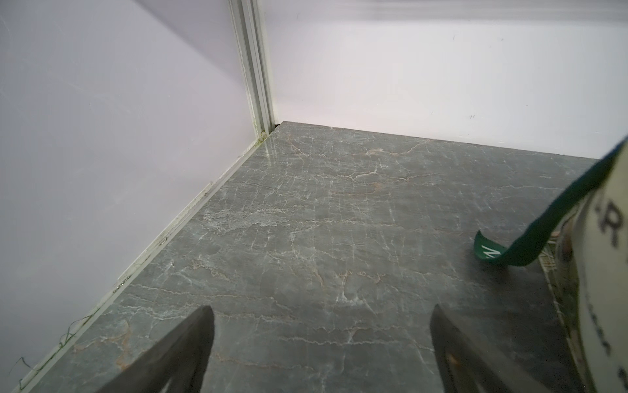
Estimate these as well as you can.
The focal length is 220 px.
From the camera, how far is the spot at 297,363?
around 17.0 centimeters
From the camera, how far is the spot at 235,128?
around 42.6 centimeters
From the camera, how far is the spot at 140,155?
around 27.4 centimeters
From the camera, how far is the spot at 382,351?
around 17.4 centimeters
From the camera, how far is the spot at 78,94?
around 21.4 centimeters
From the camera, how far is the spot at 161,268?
around 23.0 centimeters
